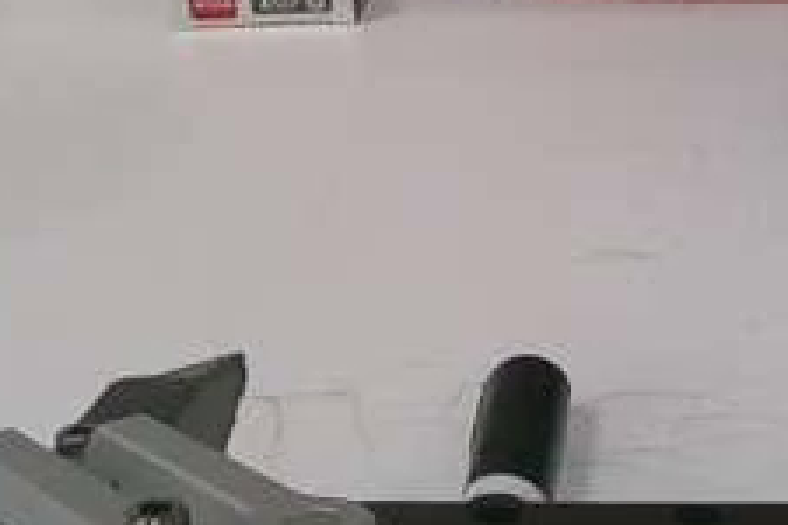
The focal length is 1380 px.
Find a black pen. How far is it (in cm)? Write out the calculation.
Pixel: (523, 428)
Opposite edges: (476, 423), (565, 438)
Size in pixels = √((565 - 476)² + (438 - 423)²) = 90 px
True size ≈ 1.6 cm
Distance from the camera = focal length · true size / size in pixels = 1380 · 1.6 / 90 = 24.5 cm
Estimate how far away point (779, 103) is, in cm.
35.9
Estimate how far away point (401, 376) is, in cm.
27.3
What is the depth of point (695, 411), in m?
0.259
